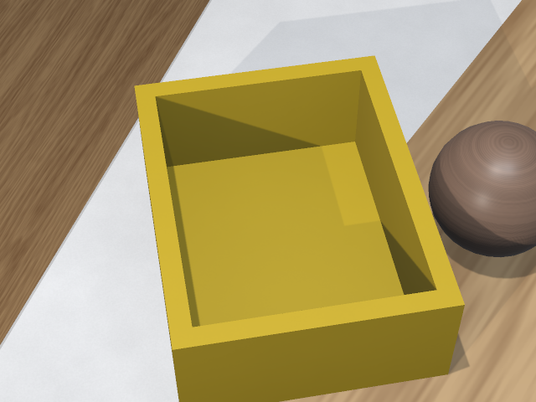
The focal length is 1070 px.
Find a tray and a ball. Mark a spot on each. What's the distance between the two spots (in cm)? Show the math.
Tray: pixel (293, 235), depth: about 44.7 cm
Ball: pixel (487, 188), depth: about 40.5 cm
Difference across the image: about 7.5 cm
Depth difference = 44.7 - 40.5 = 4.2 cm
Total distance = sqrt(difference across the image^2 + depth difference^2) = sqrt(7.5^2 + 4.2^2) = 8.6 cm
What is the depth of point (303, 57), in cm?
52.3
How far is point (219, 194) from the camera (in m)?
0.46
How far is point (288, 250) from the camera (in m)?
0.44
